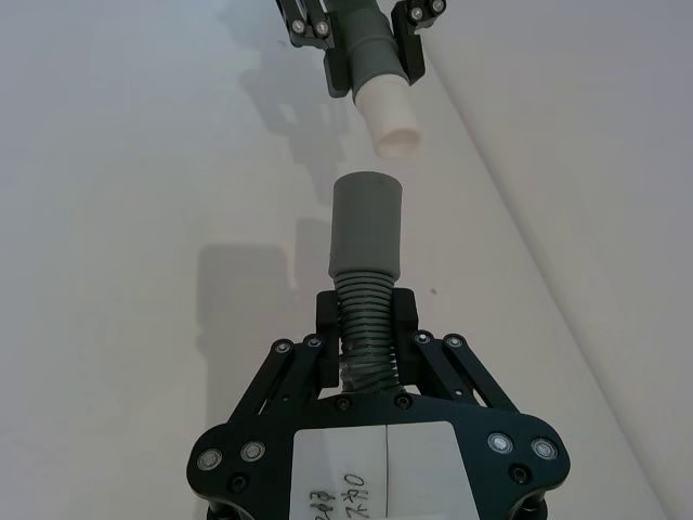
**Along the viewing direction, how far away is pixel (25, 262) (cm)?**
23.7

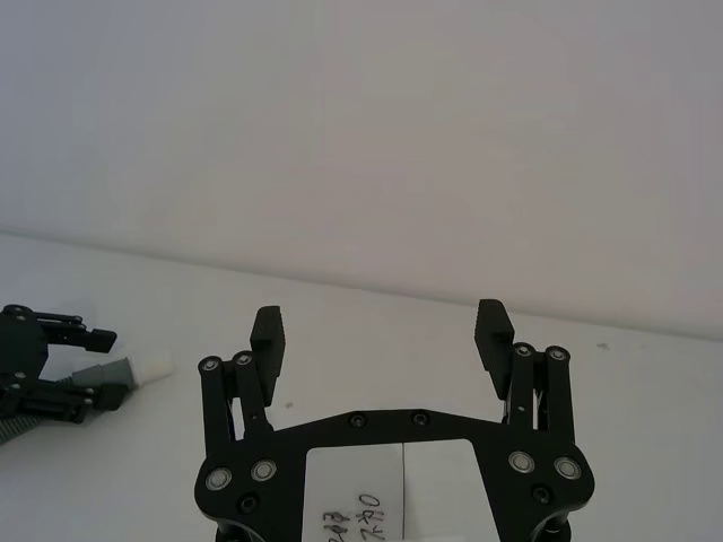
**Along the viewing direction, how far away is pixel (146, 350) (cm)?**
42.4

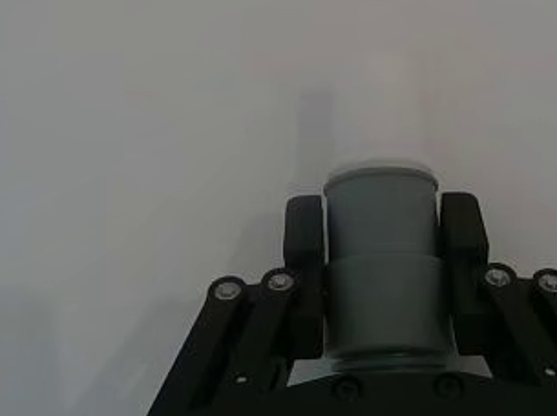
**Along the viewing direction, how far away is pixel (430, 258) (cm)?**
14.9

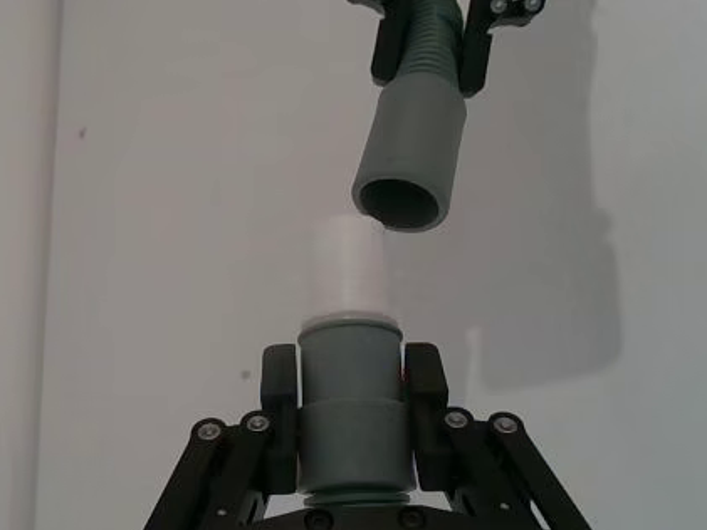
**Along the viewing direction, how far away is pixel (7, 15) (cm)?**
52.5

